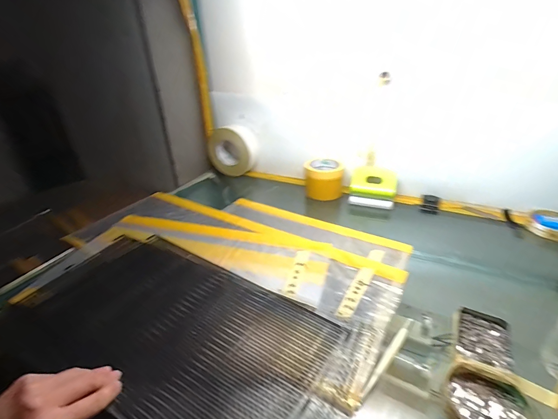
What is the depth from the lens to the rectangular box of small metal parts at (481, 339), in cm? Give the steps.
Edges: (461, 308), (512, 372)
True span across the line of sight ≈ 10.3 cm
Apparent span = √((512 - 461)² + (372 - 308)²) = 82 px
Focal length ≈ 300 px
Distance from the camera = focal length × true span / apparent span = 300 × 10.3 / 82 = 37.7 cm
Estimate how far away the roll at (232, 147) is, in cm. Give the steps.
Edges: (232, 125), (232, 176)
True span across the line of sight ≈ 14.7 cm
Apparent span = 176 - 125 = 51 px
Distance from the camera = focal length × true span / apparent span = 300 × 14.7 / 51 = 86.5 cm
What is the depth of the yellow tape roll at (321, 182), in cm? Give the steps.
Edges: (323, 158), (323, 201)
True span across the line of sight ≈ 11.1 cm
Apparent span = 201 - 158 = 43 px
Distance from the camera = focal length × true span / apparent span = 300 × 11.1 / 43 = 77.4 cm
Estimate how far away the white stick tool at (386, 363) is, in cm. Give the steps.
Edges: (411, 320), (361, 399)
True span across the line of sight ≈ 11.5 cm
Apparent span = √((411 - 361)² + (399 - 320)²) = 93 px
Distance from the camera = focal length × true span / apparent span = 300 × 11.5 / 93 = 37.1 cm
